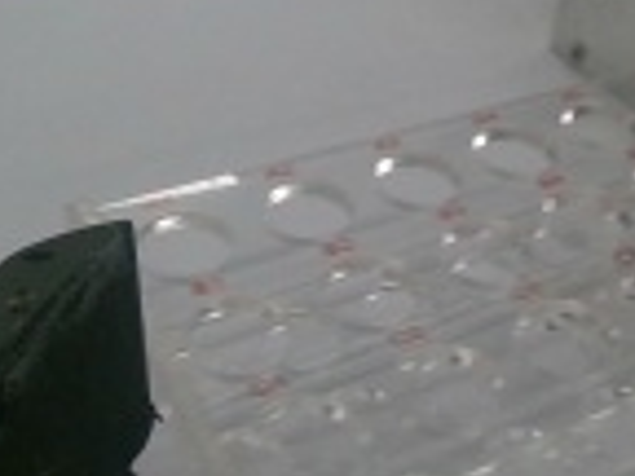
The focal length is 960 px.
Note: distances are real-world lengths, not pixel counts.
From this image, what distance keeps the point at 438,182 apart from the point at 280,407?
6.5 cm

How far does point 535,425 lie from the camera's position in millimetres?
145

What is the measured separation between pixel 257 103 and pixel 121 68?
2.03 inches

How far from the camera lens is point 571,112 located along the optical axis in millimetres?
208

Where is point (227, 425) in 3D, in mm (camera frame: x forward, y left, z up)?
(136, 12, -26)

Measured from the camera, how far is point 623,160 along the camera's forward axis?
19.7cm

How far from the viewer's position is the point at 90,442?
8.4 cm

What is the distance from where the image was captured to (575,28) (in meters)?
0.35

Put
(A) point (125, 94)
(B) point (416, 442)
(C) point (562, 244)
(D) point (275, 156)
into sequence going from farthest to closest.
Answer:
1. (A) point (125, 94)
2. (D) point (275, 156)
3. (C) point (562, 244)
4. (B) point (416, 442)

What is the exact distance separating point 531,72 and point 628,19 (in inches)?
1.71

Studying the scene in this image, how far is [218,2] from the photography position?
383 millimetres

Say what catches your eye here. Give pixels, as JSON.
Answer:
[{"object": "clear rack", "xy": [478, 372]}]

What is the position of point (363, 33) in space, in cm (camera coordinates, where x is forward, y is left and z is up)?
(37.1, -1.9, 7.9)

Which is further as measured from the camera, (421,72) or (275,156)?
(421,72)

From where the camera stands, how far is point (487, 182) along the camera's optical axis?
0.620ft

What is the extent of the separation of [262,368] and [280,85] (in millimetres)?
203

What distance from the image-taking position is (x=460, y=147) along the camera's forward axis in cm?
19.7

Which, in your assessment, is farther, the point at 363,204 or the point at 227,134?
the point at 227,134
